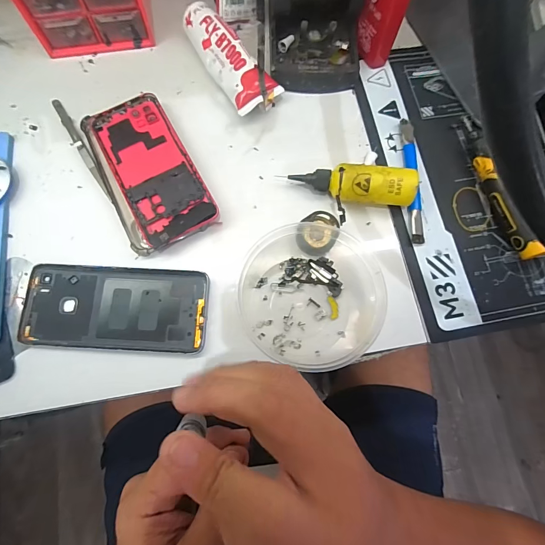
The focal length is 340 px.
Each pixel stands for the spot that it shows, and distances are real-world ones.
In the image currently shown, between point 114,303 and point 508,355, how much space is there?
1203 millimetres

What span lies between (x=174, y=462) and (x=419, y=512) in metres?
0.16

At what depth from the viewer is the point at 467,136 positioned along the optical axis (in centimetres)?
38.1

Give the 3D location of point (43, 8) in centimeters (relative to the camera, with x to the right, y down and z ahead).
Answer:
(-24.2, -27.8, 34.7)

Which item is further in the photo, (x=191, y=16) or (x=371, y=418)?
(x=371, y=418)

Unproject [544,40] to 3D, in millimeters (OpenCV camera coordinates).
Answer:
(241, -206, 310)

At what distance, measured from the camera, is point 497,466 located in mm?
1005

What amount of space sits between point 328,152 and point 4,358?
0.37 meters

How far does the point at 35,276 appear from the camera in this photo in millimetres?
313

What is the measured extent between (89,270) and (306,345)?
8.60 inches

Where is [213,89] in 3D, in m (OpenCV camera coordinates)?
(-0.069, -0.211, 0.389)

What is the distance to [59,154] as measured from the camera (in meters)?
0.35

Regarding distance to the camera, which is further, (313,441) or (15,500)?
(15,500)

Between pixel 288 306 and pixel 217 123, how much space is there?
21.7 cm

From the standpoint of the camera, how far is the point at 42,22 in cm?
35.6

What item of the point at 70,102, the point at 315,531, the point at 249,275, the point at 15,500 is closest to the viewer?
the point at 315,531

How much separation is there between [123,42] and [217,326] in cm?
35.2

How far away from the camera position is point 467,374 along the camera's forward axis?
1.07 meters

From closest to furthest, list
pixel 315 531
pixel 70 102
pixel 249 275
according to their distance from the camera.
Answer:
pixel 315 531 → pixel 249 275 → pixel 70 102

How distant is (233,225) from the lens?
347 mm

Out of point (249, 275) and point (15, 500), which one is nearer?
point (249, 275)

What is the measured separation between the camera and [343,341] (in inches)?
12.67

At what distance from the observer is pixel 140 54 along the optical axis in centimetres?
39.7
